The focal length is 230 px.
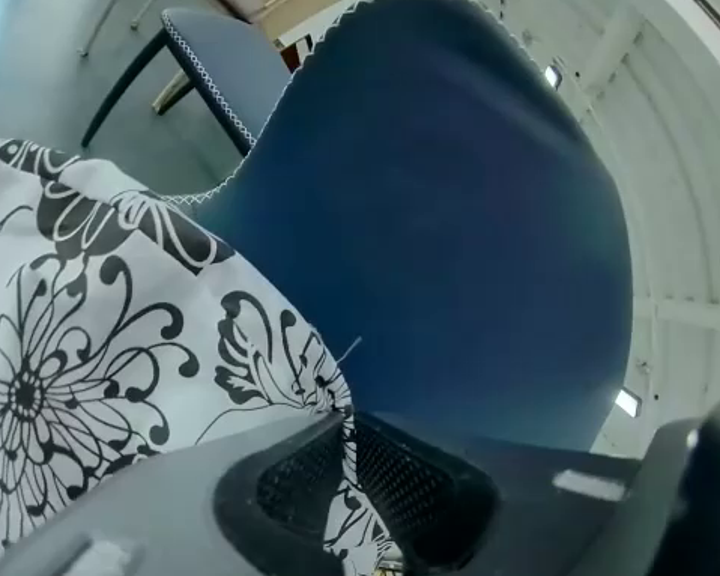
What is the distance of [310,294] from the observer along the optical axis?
0.161 metres

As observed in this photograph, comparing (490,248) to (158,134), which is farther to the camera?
(158,134)

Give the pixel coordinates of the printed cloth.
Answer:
(26, 375)

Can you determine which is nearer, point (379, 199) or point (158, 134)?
point (379, 199)

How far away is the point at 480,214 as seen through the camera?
131mm

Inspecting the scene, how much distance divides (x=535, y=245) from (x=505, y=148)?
0.205 feet

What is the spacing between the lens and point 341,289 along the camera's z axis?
0.514 ft

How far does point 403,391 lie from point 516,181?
16.0 centimetres

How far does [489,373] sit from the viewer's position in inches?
5.71

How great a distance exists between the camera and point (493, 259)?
13.5cm

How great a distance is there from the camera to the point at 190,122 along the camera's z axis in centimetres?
59.7

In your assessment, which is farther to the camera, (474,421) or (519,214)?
(474,421)

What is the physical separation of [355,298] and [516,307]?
4.27 inches

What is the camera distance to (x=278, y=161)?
142 millimetres

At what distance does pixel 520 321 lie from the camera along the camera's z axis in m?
0.135

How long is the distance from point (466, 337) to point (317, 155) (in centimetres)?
15.5

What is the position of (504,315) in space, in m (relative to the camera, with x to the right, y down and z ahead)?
(0.096, 0.017, 0.138)

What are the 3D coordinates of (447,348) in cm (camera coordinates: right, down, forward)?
(6.0, 4.1, 14.9)
